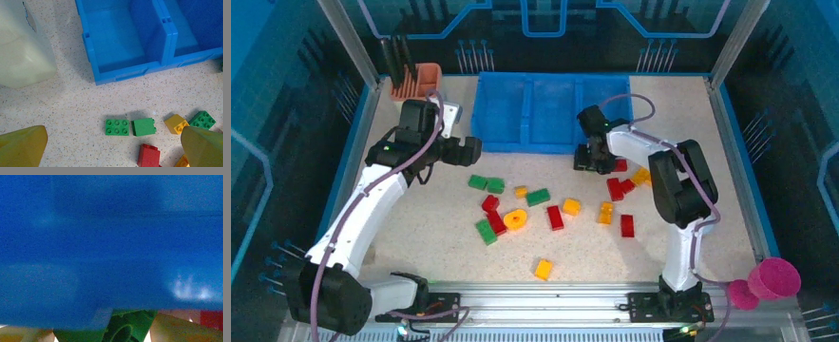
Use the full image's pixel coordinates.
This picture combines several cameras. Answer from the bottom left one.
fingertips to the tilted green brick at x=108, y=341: 0.7 in.
